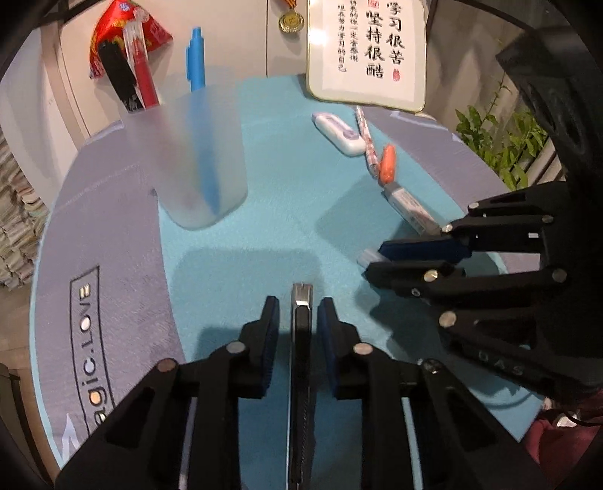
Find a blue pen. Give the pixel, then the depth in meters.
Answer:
[202, 124], 0.098 meters

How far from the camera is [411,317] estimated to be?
12.7cm

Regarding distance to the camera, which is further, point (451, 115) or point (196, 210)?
point (451, 115)

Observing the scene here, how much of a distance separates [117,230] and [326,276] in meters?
0.173

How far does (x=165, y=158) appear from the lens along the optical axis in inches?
3.91

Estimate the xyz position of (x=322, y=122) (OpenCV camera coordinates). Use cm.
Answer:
(2.1, -13.1, 22.1)

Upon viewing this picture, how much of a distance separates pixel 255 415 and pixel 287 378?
28 millimetres

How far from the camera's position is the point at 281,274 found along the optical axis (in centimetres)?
13.9

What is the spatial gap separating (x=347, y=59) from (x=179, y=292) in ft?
1.132

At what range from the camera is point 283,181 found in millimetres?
185

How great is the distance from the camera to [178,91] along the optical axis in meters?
0.110

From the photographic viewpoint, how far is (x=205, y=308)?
124 millimetres

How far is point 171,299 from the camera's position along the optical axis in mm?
124

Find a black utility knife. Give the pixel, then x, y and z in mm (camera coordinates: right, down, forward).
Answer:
[302,339], at (0, 48, 111)

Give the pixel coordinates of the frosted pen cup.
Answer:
(200, 158)

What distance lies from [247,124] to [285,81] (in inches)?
6.73

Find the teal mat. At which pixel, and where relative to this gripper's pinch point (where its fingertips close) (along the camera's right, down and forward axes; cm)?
[264,234], offset (-2.6, -4.3, 2.4)

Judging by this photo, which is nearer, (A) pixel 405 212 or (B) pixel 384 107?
(A) pixel 405 212

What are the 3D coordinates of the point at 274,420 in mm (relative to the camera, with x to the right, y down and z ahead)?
(-14, 89, 93)

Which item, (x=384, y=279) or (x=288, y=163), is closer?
(x=384, y=279)

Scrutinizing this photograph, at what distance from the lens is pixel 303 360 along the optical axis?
0.106 m
